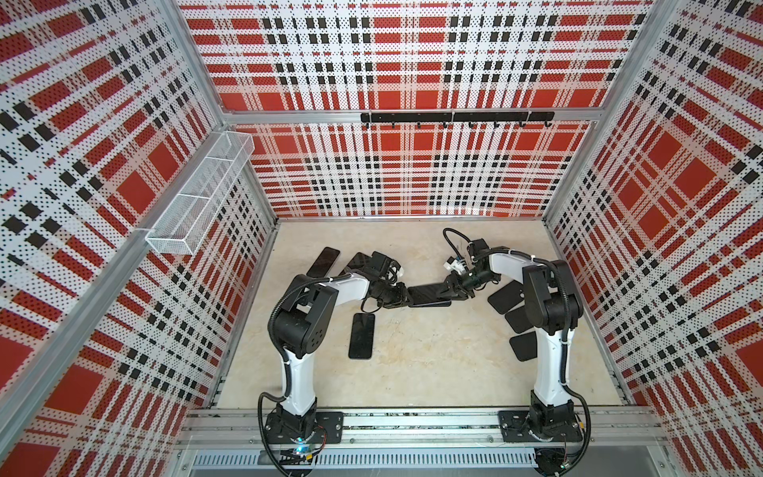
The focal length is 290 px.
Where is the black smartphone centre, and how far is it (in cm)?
(361, 347), 88.3 cm
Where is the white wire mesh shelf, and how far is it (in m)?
(180, 229), 0.692 m
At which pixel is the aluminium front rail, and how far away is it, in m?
(400, 438), 0.741 m
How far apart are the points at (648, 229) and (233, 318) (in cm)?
128.5
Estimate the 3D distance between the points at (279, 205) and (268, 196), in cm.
6.0
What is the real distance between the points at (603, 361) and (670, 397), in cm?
17.0
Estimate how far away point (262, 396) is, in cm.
72.0
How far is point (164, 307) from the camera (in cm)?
70.3
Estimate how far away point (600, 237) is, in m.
0.964
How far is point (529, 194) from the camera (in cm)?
119.3
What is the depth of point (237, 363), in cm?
86.5
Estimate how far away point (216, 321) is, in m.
0.901
